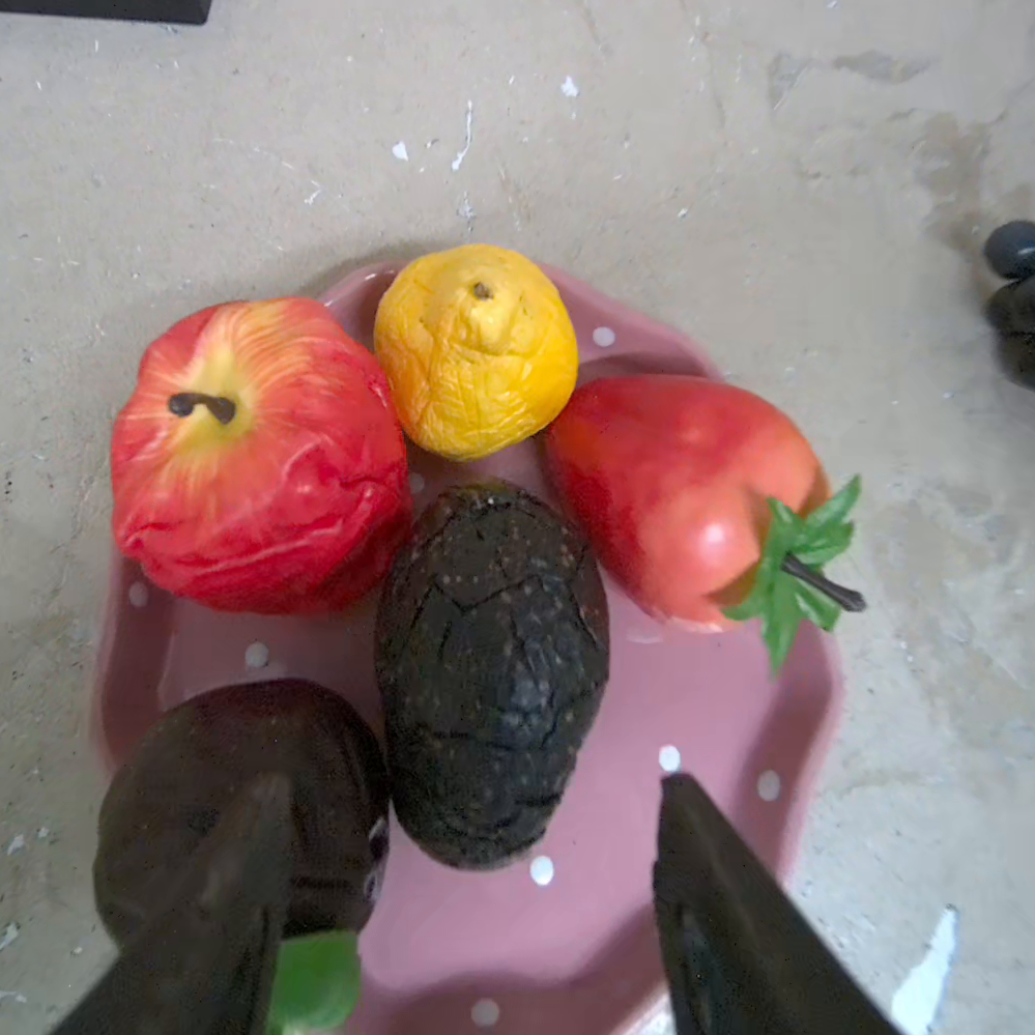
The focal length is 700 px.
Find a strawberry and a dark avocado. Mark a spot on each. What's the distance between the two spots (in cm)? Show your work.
Strawberry: at (679, 500), depth ≈ 16.0 cm
Dark avocado: at (487, 670), depth ≈ 14.2 cm
Difference in the image plane ≈ 5.4 cm
Depth difference = 16.0 - 14.2 = 1.8 cm
Total distance = sqrt(difference in the image plane^2 + depth difference^2) = sqrt(5.4^2 + 1.8^2) = 5.7 cm
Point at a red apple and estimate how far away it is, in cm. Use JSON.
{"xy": [256, 457], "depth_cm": 14.2}
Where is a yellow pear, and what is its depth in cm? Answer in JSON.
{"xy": [479, 352], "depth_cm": 17.1}
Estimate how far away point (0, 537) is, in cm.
21.4
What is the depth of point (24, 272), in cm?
24.4
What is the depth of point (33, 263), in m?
0.245
